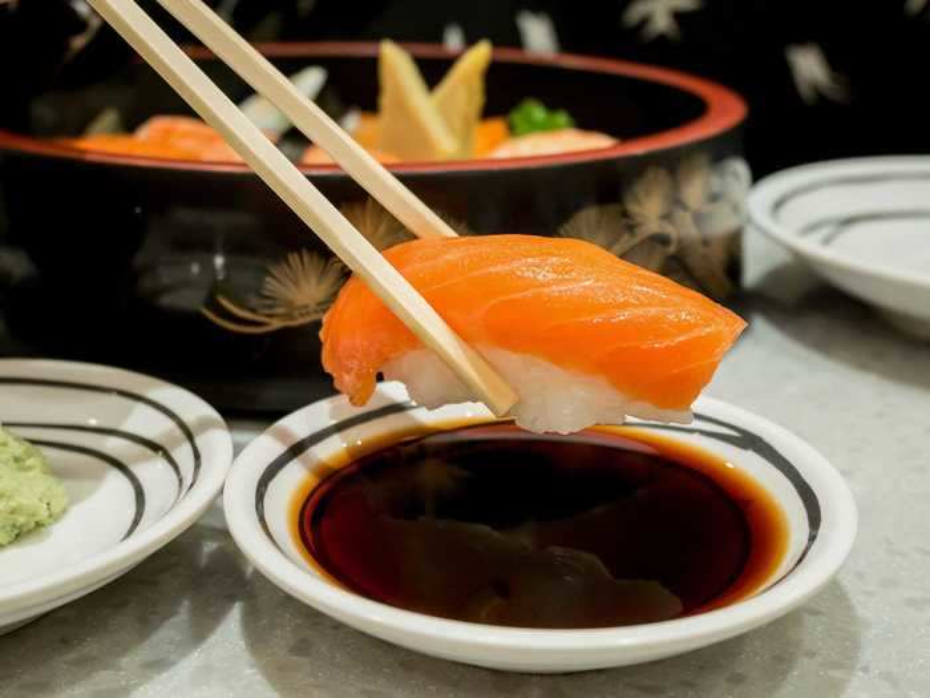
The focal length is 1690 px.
How wide does the salmon nigiri sushi at pixel (536, 331) measure in cm? 3.0
Length of the salmon nigiri sushi at pixel (536, 331) (longest side) in cm? 6.5
How far off is the soy sauce dish at pixel (538, 527) from the green garnish at pixel (537, 117) in cm? 17.1
